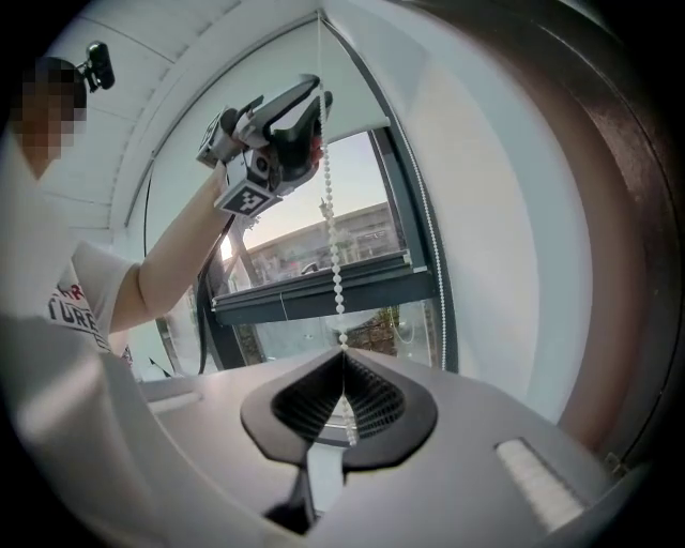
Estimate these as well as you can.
pixel (393, 156) distance to camera (centimetres):
34.2
pixel (438, 223) distance from viewpoint (centimetres):
32.6
depth separation pixel (401, 257) to pixel (285, 298) (centimetres):
9.7
measured depth of pixel (304, 304) (centimetres):
47.7
lens-to-pixel (283, 135) distance (centimetres):
15.8
pixel (442, 298) distance to camera (centimetres):
35.1
